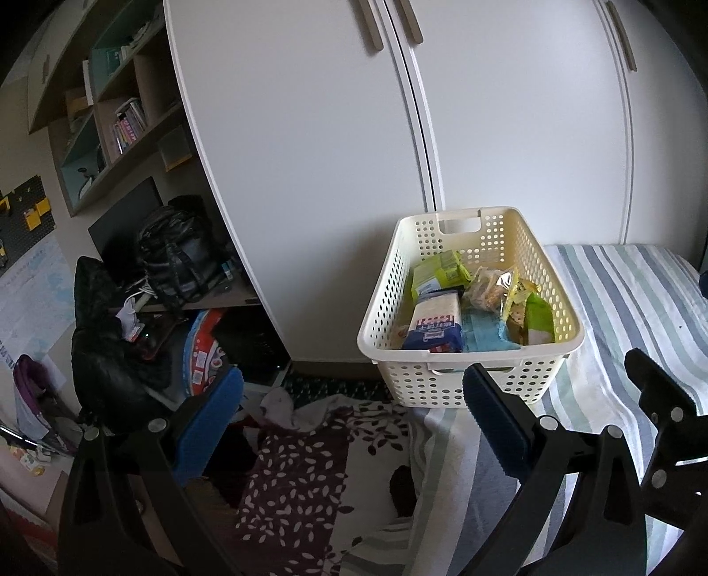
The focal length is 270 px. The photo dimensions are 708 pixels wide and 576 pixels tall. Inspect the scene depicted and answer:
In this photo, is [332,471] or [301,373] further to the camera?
[301,373]

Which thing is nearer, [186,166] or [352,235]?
[352,235]

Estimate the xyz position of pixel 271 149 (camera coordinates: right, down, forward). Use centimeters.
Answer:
(-14.4, -25.6, 43.3)

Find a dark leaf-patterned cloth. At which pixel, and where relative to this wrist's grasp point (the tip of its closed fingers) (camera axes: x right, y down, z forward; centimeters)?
[305, 479], offset (-10.9, 42.2, 41.4)

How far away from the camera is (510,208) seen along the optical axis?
345mm

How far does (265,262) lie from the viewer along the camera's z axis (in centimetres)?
59.0

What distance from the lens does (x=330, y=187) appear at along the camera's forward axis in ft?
1.50

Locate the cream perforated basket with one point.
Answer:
(447, 381)

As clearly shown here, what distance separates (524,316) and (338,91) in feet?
1.35

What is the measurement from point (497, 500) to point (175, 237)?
93.0 cm

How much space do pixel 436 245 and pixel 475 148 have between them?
176mm

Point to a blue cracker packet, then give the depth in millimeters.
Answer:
[436,321], 227 millimeters

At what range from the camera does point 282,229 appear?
0.53 metres

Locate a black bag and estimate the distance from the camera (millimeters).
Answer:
(177, 257), 704 millimeters

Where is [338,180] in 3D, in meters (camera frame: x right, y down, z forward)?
(-0.021, -0.191, 0.447)

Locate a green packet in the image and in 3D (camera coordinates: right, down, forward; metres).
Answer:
(438, 270), at (0.105, -0.024, 0.316)

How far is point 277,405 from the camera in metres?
0.71

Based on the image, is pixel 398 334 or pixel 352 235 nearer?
pixel 398 334

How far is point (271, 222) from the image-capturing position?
0.52 metres

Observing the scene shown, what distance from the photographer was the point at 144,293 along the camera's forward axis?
881mm

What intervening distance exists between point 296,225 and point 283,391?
1.593ft

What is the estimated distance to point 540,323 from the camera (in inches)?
7.62

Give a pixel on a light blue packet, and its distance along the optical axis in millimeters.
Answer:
(480, 332), 213 millimeters
